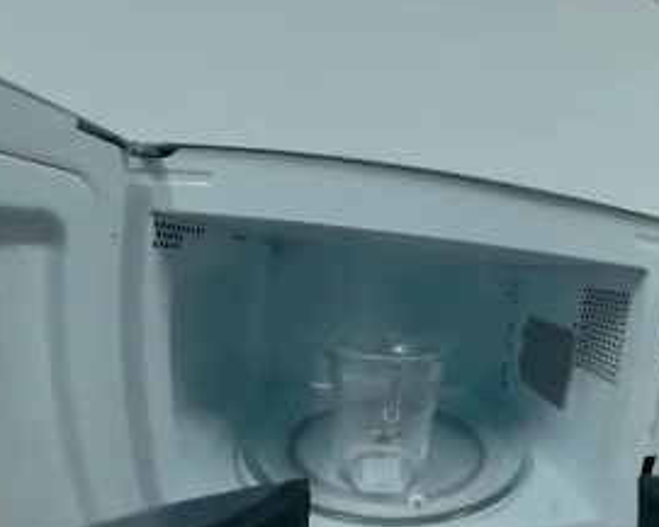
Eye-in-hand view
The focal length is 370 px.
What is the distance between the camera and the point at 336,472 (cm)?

26.1

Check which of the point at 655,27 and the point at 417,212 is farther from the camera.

point at 655,27

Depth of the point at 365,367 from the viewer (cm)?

22.3

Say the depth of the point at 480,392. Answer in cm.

41.7

